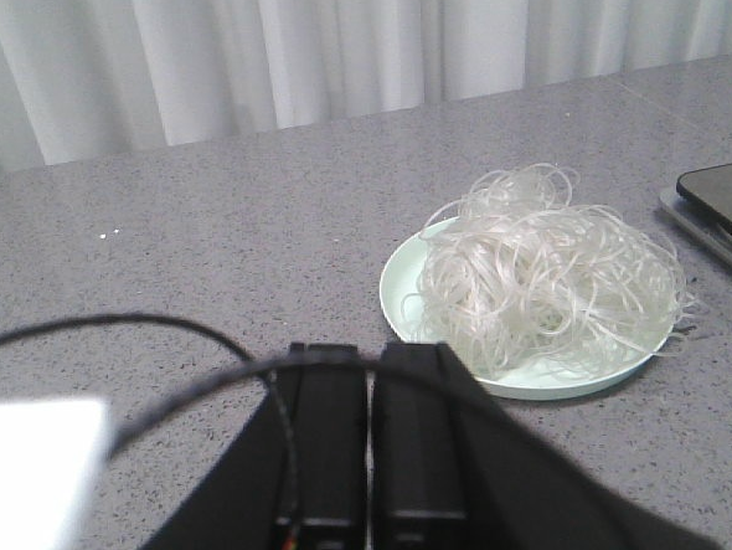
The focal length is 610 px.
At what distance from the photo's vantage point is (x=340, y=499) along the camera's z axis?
0.248 ft

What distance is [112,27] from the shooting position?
0.639m

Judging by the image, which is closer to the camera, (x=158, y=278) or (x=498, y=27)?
(x=158, y=278)

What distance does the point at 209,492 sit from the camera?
72mm

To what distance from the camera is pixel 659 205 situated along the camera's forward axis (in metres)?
0.491

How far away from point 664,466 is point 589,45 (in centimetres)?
58.9

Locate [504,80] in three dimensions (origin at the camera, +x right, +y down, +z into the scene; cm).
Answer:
(16.8, -23.6, 72.8)

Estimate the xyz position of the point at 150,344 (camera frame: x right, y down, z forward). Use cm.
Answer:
(-14.5, 4.7, 41.6)

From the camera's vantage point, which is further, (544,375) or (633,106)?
(633,106)

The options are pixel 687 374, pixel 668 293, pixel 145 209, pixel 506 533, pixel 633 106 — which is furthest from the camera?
pixel 633 106

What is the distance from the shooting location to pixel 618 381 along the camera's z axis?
1.108ft

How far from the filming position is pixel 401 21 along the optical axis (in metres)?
0.662

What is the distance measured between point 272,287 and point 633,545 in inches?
15.87

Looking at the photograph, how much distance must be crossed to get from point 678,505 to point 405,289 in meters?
0.203

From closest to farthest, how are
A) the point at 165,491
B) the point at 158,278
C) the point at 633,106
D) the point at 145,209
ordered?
the point at 165,491 < the point at 158,278 < the point at 145,209 < the point at 633,106

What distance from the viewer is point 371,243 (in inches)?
19.23

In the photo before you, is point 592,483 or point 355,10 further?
point 355,10

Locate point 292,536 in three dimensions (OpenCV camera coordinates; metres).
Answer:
(-0.008, 0.030, 0.072)

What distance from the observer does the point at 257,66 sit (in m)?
0.685

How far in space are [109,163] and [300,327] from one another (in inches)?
15.01

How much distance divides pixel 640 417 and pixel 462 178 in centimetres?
29.4

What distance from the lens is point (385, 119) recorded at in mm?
695

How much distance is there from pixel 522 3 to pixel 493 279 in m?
0.465
